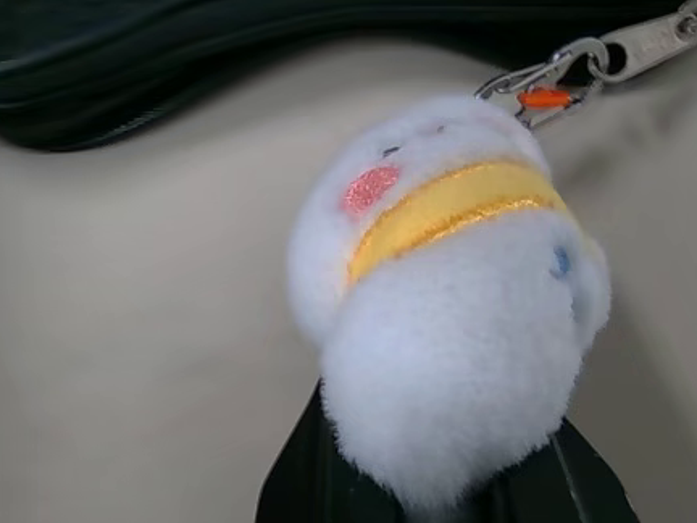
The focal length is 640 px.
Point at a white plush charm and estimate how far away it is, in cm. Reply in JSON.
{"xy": [450, 288], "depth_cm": 6.4}
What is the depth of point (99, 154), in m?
0.144
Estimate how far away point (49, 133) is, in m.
0.143
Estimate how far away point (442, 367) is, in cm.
6.1
